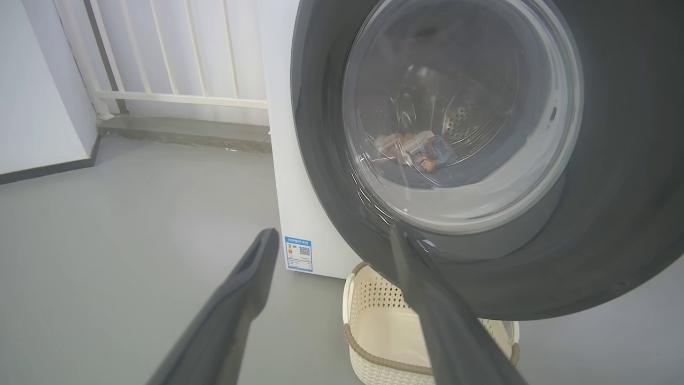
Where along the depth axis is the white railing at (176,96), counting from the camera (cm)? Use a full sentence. The camera sees the white railing at (176,96) at a depth of 131.6 centimetres.
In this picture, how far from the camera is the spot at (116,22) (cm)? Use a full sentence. Relative to the camera, the spot at (116,22) sits at a depth of 117.7 centimetres.
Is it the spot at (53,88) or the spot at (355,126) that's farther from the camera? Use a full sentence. Of the spot at (53,88) and the spot at (355,126), the one sitting further away is the spot at (53,88).
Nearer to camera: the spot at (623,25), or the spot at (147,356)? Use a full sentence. The spot at (623,25) and the spot at (147,356) differ in depth, and the closer of them is the spot at (623,25).
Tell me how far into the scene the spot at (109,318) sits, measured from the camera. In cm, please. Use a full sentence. Measured from the camera, the spot at (109,318) is 53.1 centimetres away.
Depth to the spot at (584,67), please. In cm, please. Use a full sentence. The camera sees the spot at (584,67) at a depth of 35.1 centimetres.
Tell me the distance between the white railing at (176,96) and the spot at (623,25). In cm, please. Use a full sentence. The 3D distance between the white railing at (176,96) and the spot at (623,25) comes to 160.8 centimetres.
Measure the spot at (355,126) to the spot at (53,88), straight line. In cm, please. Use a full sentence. The Euclidean distance from the spot at (355,126) to the spot at (53,88) measures 125.7 centimetres.
